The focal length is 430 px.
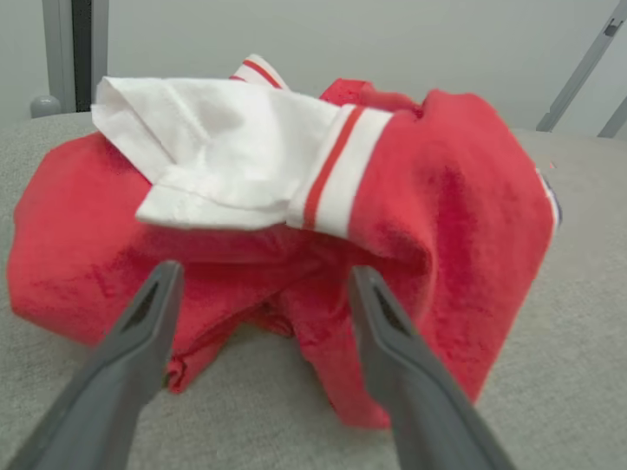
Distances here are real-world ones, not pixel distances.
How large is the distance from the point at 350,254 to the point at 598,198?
1.193 ft

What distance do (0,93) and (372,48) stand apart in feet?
1.861

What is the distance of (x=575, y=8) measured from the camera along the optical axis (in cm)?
92.3

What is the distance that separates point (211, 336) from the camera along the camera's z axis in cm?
15.0

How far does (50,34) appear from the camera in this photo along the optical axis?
50.2cm

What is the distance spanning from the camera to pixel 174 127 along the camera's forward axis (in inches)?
5.79

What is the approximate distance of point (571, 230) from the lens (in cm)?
33.5

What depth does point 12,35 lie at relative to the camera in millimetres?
478

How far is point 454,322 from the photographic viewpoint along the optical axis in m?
0.140

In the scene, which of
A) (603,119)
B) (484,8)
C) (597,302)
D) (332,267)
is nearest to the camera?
(332,267)

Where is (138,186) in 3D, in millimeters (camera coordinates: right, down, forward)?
(-63, -17, 148)

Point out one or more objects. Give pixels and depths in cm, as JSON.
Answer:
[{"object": "red garment", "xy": [446, 189], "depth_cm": 12.0}]

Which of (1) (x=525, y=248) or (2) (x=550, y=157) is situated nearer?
(1) (x=525, y=248)

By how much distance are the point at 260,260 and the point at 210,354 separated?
0.044 meters

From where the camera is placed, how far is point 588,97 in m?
1.060

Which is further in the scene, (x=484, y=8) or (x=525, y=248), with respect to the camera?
(x=484, y=8)

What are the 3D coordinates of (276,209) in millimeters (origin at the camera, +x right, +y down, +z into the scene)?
(-11, -7, 126)

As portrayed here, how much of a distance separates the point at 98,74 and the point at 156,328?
594 mm
